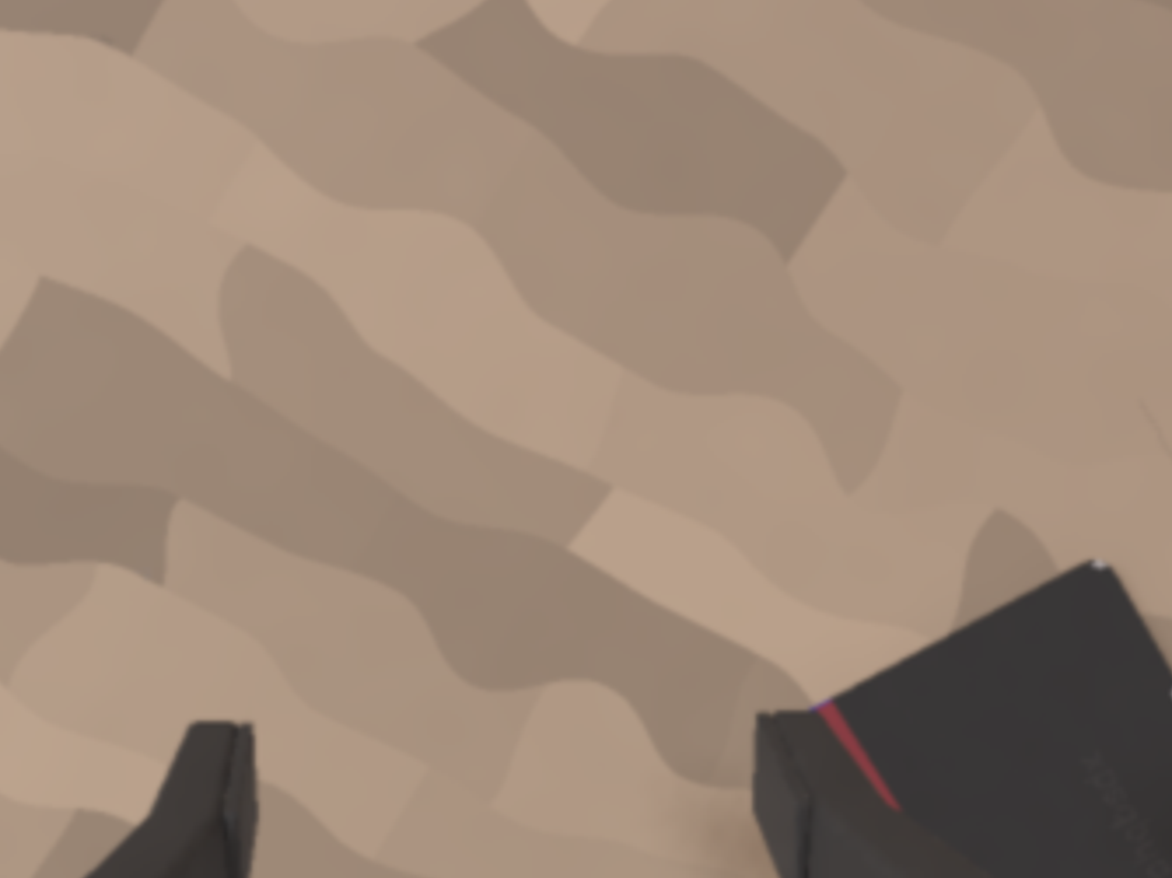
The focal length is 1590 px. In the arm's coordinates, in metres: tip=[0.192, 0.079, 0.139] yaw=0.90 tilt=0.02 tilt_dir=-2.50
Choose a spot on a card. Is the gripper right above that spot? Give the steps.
Card: pixel (1103, 809)
Spot straight below the gripper: (486, 576)
Gap right in the image ≈ 0.087 m
Gap up in the image ≈ -0.036 m
Image right, in the arm's axes = (cos(yaw), sin(yaw)) = (cos(0.90), sin(0.90)) = (0.622, 0.783)
Image up, in the arm's axes = (-sin(yaw), cos(yaw)) = (-0.783, 0.622)
Move = gap right · image right + gap up · image up = 0.087 · (0.622, 0.783) + (-0.036) · (-0.783, 0.622) = (0.082, 0.046) m
Goal = tip + move = (0.192, 0.079) + (0.082, 0.046) = (0.274, 0.125) m
Distance to move = √(0.082² + 0.046²) = 0.094 m
Lined up (within 0.02 m)? 0.094 ≥ 0.02, so no
